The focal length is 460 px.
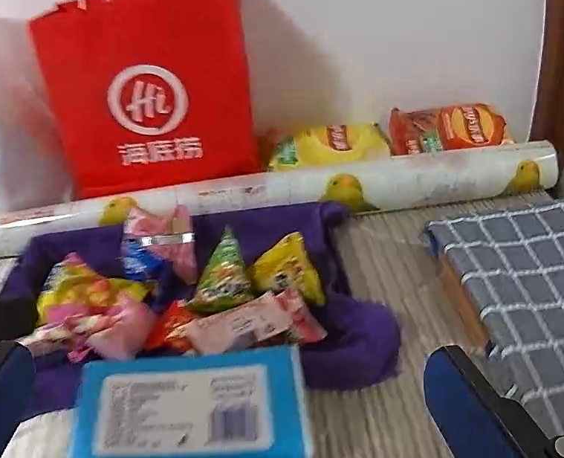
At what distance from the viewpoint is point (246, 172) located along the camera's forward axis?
54.2 centimetres

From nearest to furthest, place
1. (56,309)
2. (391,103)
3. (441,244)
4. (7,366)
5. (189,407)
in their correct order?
(7,366) → (189,407) → (56,309) → (441,244) → (391,103)

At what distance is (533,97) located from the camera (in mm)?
646

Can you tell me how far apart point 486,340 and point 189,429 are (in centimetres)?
25.7

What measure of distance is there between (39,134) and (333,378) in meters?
0.441

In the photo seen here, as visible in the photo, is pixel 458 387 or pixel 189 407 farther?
pixel 189 407

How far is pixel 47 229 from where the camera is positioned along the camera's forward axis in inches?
18.91

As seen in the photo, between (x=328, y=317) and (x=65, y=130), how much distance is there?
360mm

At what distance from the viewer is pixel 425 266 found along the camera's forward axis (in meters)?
0.464

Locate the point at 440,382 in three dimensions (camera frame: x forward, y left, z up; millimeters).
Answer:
(105, -40, -38)

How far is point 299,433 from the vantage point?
263 mm

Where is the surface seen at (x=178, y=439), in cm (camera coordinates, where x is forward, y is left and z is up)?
(26.1, 6.2, -13.2)

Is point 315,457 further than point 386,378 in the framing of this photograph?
No

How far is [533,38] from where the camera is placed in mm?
583

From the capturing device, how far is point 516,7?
0.552 metres

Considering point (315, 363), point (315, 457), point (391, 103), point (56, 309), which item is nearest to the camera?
point (315, 457)

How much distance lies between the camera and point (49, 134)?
0.519 m

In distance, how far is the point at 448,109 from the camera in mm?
602

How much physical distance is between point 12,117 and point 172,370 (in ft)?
1.200

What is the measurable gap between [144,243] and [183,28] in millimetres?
224

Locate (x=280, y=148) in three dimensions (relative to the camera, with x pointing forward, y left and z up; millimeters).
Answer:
(572, 1, 101)

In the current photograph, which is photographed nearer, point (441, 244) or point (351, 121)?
point (441, 244)

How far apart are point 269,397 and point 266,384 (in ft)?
0.034
